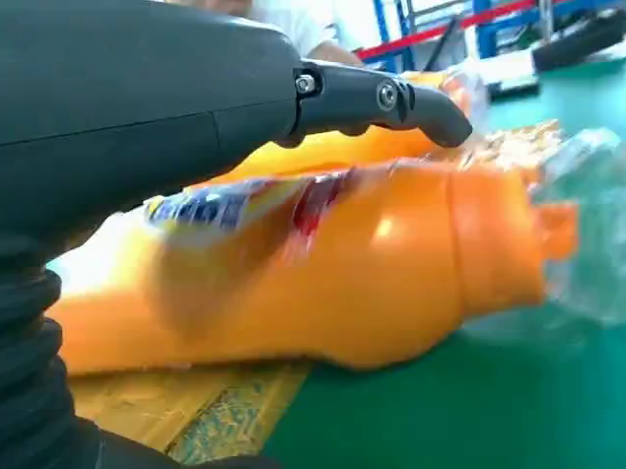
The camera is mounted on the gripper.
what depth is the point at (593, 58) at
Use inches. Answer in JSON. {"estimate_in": 23.9}
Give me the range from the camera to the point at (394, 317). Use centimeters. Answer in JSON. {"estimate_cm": 13.4}
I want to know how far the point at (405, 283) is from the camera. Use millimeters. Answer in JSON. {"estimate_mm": 132}
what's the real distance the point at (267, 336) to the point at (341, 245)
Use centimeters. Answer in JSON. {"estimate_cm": 4.4}
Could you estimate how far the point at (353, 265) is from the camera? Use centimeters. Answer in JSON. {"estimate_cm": 13.6}
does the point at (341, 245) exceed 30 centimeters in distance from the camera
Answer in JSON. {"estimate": false}
